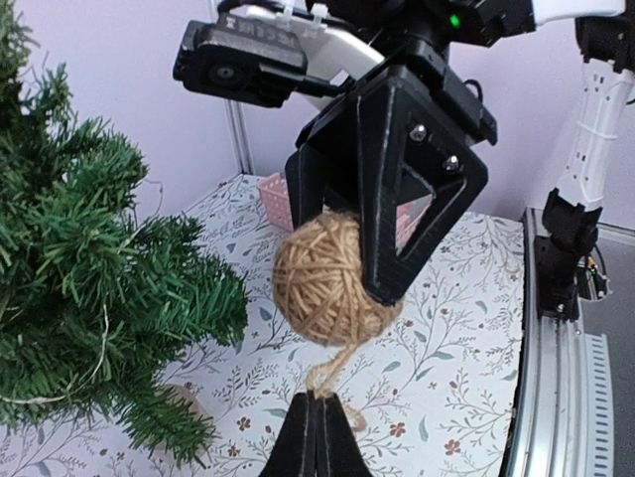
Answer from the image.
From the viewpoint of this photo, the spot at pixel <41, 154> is 14 cm away.
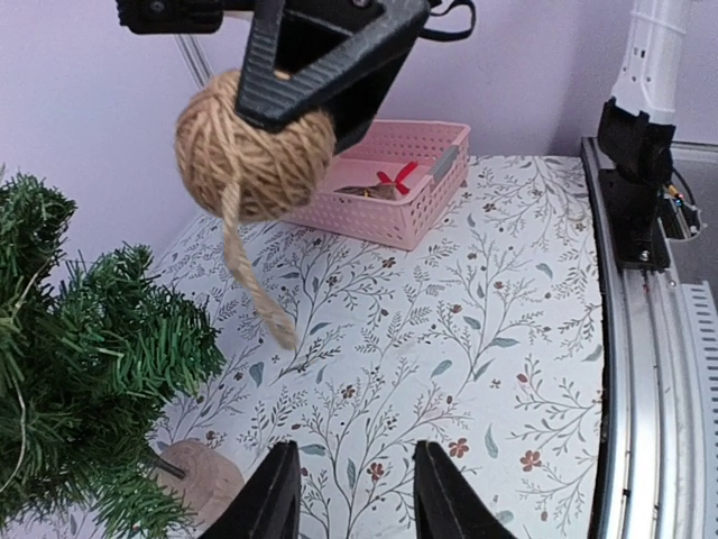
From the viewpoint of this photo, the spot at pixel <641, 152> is 31 cm away.
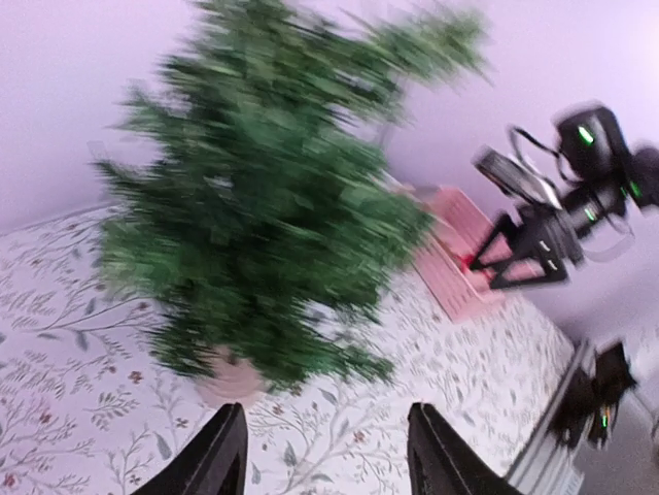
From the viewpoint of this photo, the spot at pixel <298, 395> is 41 cm away.
